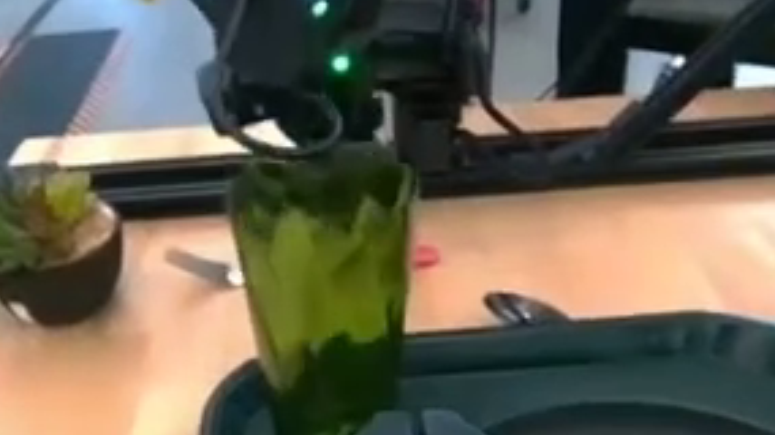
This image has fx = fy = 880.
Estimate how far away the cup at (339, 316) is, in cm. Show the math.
Real span ≈ 7.4 cm
Endpoints: (254, 330), (407, 306)
Span in pixels = √((407 - 254)² + (330 - 306)²) = 155 px
Distance = focal length × real span / span in pixels = 880 × 7.4 / 155 = 42.0 cm
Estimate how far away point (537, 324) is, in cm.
54.2
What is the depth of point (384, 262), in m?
0.405
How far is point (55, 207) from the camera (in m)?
0.583
